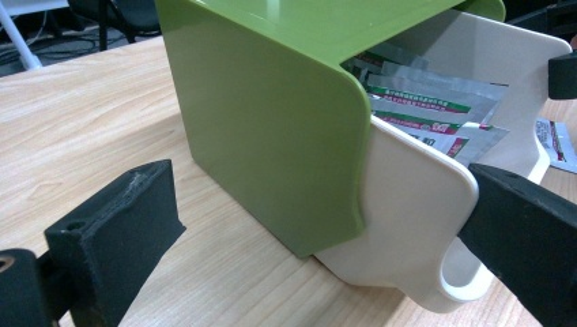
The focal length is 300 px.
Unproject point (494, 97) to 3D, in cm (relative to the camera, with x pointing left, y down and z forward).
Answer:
(-11.8, -3.8, 16.8)

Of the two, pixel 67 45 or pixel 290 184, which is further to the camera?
pixel 67 45

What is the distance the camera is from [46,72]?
1.040 feet

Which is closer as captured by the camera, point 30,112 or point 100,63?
point 30,112

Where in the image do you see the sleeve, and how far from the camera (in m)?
(272, 123), 0.132 m

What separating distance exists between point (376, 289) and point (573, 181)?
0.210m

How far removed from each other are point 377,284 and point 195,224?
12.2 centimetres

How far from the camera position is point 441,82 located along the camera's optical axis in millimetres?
167

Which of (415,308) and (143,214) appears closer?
(143,214)

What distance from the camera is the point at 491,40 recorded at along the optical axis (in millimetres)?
166

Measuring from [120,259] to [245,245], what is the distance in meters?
0.131

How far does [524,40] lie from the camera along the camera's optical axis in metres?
0.156

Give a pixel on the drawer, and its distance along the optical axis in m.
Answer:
(415, 230), 0.095 m

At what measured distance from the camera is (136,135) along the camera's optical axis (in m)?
0.256

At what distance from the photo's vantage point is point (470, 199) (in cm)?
7.6

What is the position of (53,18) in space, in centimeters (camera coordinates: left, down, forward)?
(121.0, -74.9, 151.1)

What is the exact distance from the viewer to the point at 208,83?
15.8cm

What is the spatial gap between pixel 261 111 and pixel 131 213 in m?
0.080

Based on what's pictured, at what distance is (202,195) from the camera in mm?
216
